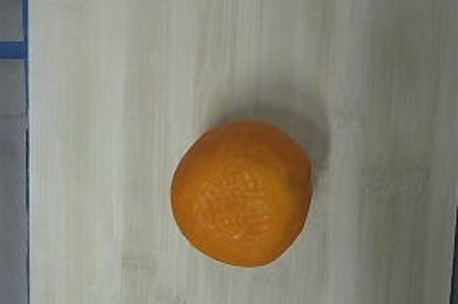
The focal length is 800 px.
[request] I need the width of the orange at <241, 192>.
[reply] Best guess: 69 mm.
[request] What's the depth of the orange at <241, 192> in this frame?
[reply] The orange at <241, 192> sits about 384 mm away.
